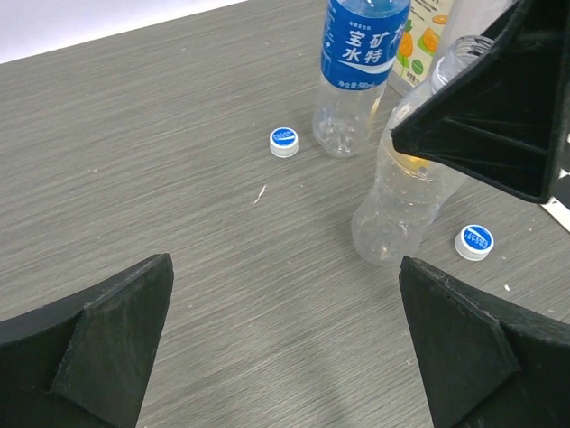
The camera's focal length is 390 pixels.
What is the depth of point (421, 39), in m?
0.390
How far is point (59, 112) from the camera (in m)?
0.447
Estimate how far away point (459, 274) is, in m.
0.344
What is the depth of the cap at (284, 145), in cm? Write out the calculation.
Physical size ≈ 3.2 cm
Opposite edges: (284, 127), (284, 157)
Size in the image = 157 − 127 = 30 px
Distance from the camera = focal length × physical size ÷ size in the image = 390 × 3.2 ÷ 30 = 41.6 cm
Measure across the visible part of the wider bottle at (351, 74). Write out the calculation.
Physical size ≈ 5.5 cm
Opposite edges: (321, 69), (386, 80)
Size in the image = √((386 − 321)² + (80 − 69)²) = 66 px
